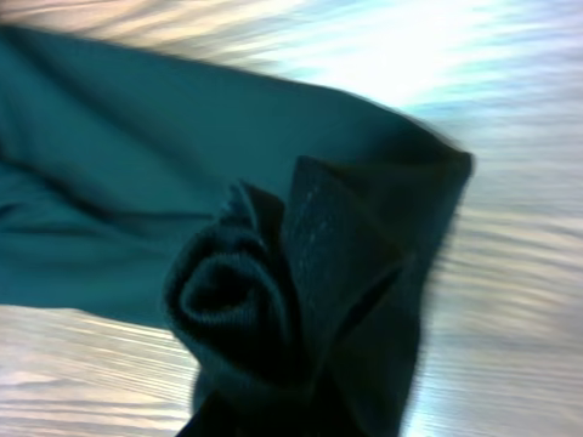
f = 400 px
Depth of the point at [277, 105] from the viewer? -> 22.7 cm
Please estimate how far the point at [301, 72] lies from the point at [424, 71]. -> 6.5 cm
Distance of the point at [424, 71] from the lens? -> 20.6 cm
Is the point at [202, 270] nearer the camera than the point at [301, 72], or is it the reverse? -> the point at [202, 270]
